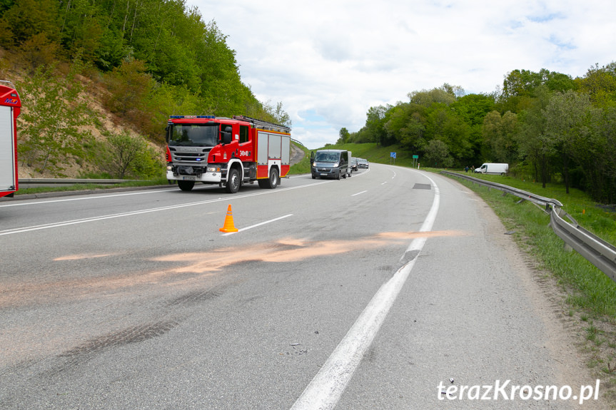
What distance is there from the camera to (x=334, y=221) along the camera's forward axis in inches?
432

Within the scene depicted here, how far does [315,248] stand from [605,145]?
32.2 meters

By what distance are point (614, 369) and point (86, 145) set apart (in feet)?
89.1

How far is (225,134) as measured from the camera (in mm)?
17234

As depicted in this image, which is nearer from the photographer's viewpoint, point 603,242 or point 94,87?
point 603,242

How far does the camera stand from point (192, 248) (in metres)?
7.25

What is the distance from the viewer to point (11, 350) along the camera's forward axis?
3.29 meters

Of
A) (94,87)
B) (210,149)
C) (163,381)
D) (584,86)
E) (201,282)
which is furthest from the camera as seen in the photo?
(584,86)

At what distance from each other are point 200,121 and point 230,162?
6.71 ft

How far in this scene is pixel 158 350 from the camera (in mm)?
3404

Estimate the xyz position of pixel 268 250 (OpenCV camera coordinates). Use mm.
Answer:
(-683, 780, 7301)

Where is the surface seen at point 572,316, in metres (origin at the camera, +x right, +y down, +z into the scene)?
(2.77, 1.16, 4.47)

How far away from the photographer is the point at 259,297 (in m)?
4.80

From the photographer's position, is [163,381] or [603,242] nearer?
[163,381]

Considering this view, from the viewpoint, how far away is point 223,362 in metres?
3.23

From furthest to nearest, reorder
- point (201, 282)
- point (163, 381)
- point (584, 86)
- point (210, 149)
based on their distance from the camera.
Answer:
point (584, 86), point (210, 149), point (201, 282), point (163, 381)

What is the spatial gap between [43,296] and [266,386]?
302 centimetres

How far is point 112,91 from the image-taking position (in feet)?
102

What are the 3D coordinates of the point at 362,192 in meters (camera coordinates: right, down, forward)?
(2.64, -0.59, 20.83)

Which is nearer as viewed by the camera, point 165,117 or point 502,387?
point 502,387

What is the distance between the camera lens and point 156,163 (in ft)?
88.8

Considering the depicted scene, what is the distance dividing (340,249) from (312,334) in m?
3.89

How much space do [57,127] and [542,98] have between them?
57443 millimetres
